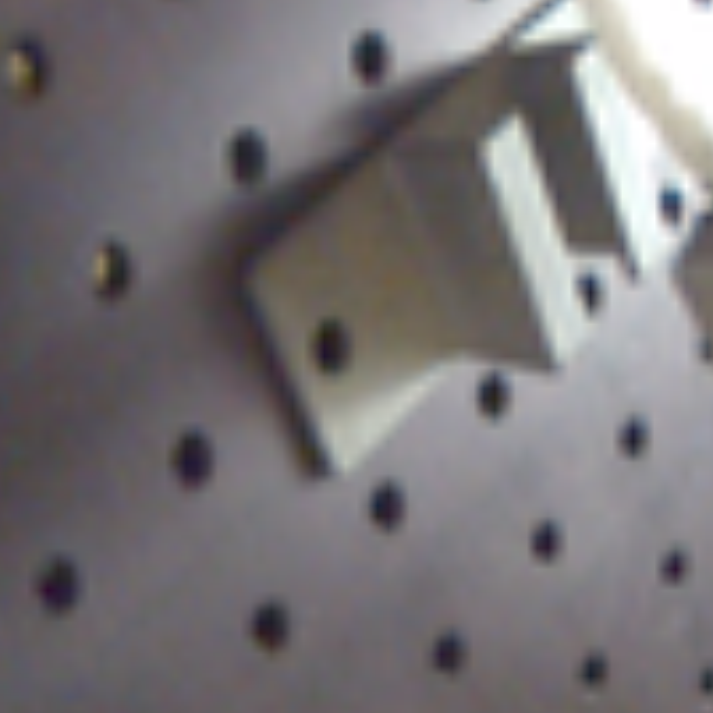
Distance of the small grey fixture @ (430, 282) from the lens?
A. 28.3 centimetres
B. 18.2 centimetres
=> B. 18.2 centimetres
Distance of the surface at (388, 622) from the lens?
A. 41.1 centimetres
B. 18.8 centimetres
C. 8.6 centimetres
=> B. 18.8 centimetres
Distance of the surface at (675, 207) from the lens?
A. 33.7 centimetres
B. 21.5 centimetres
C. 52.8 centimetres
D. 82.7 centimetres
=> B. 21.5 centimetres
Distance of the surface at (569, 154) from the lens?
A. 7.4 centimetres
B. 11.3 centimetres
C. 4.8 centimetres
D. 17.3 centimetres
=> D. 17.3 centimetres
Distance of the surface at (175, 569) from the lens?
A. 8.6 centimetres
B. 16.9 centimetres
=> B. 16.9 centimetres
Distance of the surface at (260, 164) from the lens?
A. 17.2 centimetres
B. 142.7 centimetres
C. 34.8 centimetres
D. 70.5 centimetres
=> A. 17.2 centimetres
